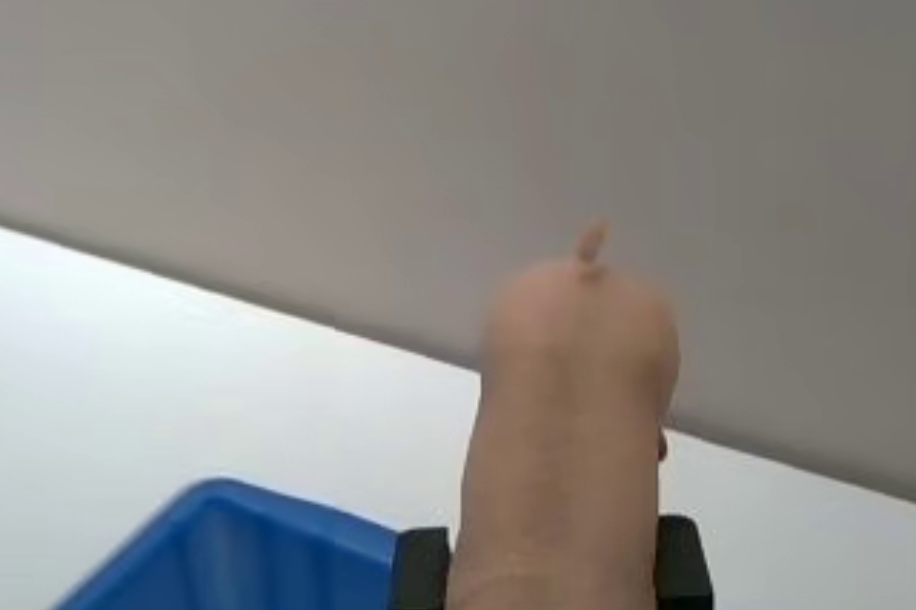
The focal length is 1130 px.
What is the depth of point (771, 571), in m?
0.457
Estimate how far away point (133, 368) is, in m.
0.560
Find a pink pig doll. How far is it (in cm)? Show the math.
Pixel: (573, 508)
Edges: (461, 501), (653, 548)
Apparent size = √((653 - 461)² + (548 - 501)²) = 198 px
Real size ≈ 2.7 cm
Distance = focal length × real size / apparent size = 1130 × 2.7 / 198 = 15.4 cm
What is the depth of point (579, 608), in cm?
14.5
